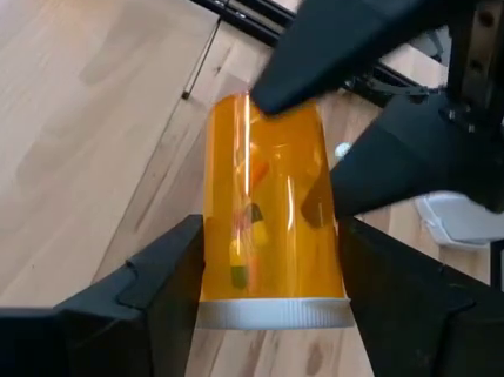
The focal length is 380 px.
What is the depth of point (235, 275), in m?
0.094
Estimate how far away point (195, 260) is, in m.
0.090
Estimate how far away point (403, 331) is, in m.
0.071
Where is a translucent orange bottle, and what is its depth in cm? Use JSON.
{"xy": [273, 277], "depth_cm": 9.3}
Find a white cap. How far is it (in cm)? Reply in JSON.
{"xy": [273, 312], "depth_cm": 8.9}
